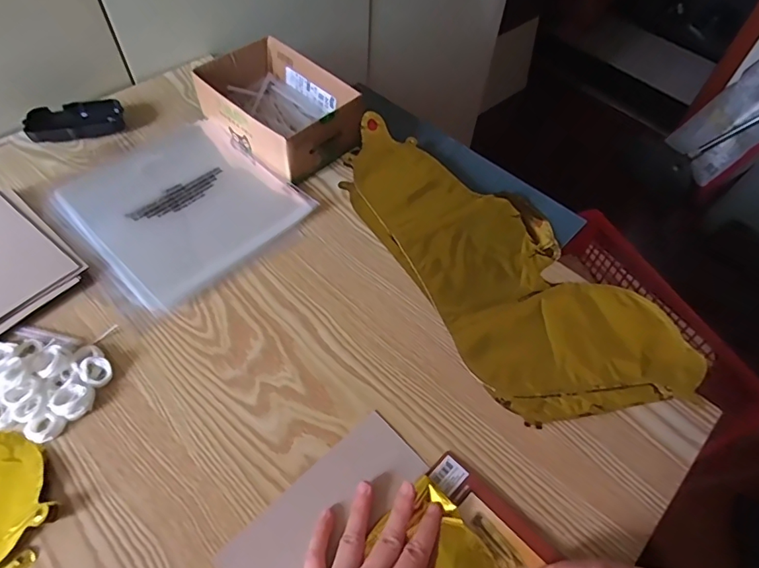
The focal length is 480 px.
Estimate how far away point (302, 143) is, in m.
0.582
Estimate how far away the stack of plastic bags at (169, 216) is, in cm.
54.8
